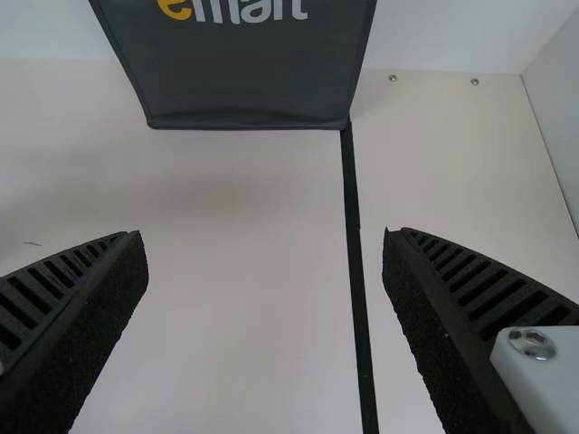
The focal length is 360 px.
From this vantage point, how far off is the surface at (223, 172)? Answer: 49.9 cm
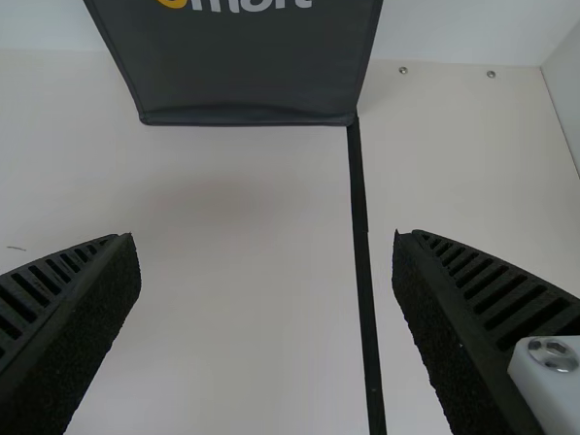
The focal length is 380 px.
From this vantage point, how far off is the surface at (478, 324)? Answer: 7.6 cm
